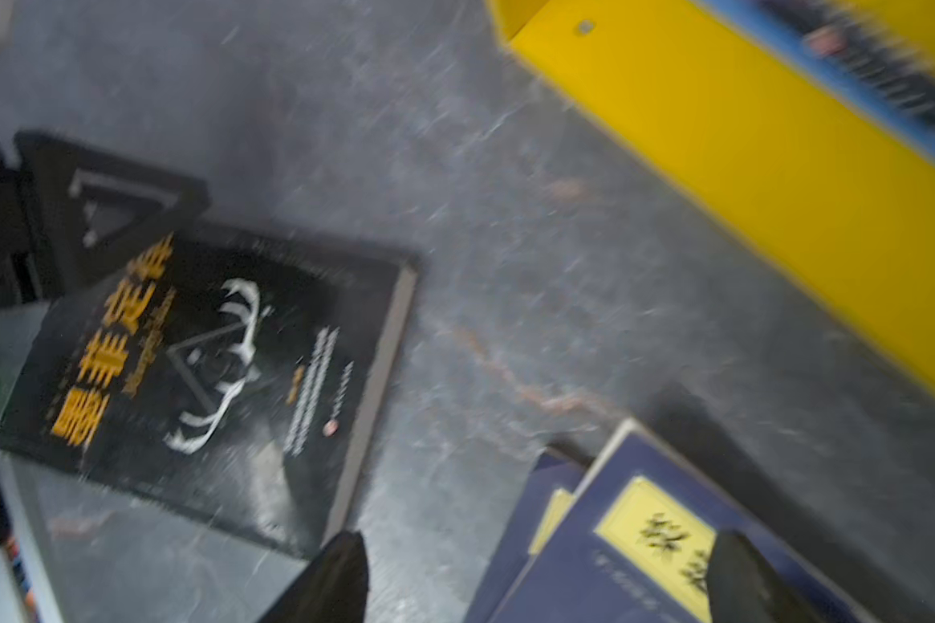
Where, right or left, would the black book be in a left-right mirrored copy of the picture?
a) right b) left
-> a
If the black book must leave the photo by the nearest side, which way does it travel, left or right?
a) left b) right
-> a
